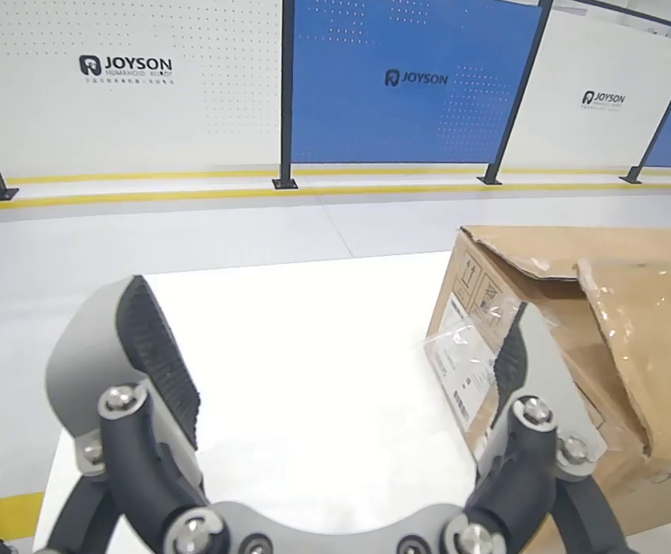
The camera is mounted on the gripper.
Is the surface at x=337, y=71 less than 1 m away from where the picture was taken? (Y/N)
N
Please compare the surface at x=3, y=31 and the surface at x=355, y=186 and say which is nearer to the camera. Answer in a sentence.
When the surface at x=3, y=31 and the surface at x=355, y=186 are compared by distance to the camera, the closer is the surface at x=3, y=31.
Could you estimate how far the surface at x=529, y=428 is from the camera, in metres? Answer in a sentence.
The surface at x=529, y=428 has a depth from the camera of 0.08 m.
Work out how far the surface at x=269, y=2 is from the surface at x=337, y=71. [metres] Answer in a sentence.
Between the surface at x=269, y=2 and the surface at x=337, y=71, the distance is 0.46 m.
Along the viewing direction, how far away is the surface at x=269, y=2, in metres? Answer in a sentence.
The surface at x=269, y=2 appears at a camera distance of 1.75 m.
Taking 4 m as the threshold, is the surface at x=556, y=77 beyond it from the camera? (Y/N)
N
